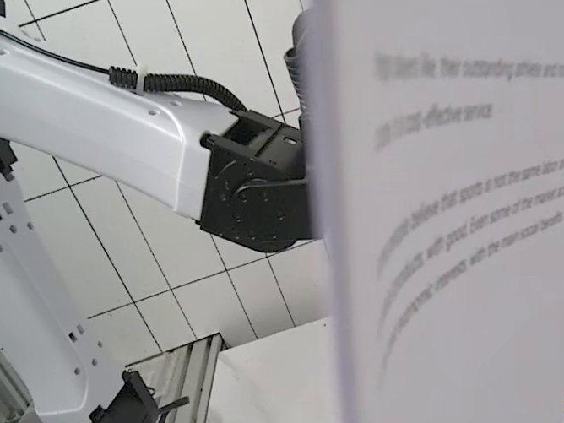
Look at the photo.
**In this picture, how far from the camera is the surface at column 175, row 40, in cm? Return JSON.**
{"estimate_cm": 73.0}

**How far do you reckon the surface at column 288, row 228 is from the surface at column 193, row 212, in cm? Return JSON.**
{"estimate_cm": 6.1}

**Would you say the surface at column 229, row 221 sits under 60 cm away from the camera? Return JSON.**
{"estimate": true}

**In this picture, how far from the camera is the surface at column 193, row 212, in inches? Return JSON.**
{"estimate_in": 14.6}

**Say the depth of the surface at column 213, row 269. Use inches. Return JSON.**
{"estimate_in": 32.5}

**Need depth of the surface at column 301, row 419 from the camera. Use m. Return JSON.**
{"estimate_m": 0.623}

